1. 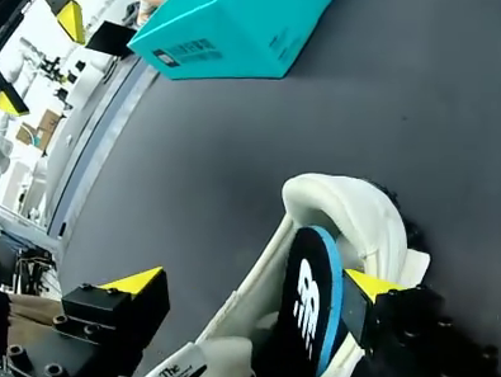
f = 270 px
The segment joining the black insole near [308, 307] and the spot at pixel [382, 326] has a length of five centimetres.
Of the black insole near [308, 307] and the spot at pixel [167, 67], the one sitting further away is the spot at pixel [167, 67].
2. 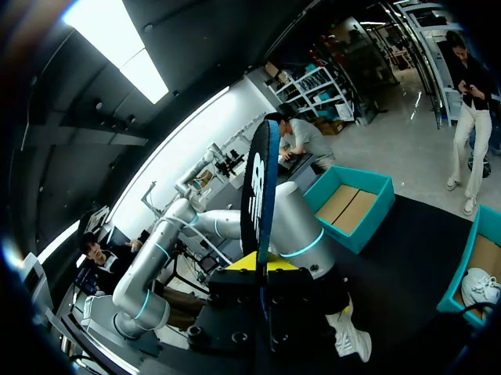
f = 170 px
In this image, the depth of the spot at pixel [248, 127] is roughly three hundred eighty-eight centimetres.
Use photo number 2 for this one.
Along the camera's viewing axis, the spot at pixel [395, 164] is one hundred fifty-three centimetres out.
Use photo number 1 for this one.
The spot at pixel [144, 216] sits forty-one centimetres from the camera.
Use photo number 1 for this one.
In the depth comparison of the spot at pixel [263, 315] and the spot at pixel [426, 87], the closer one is the spot at pixel [263, 315].
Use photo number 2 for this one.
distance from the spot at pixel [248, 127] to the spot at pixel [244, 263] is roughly four hundred fourteen centimetres
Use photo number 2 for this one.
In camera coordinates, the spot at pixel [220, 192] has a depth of two hundred fifty-five centimetres.
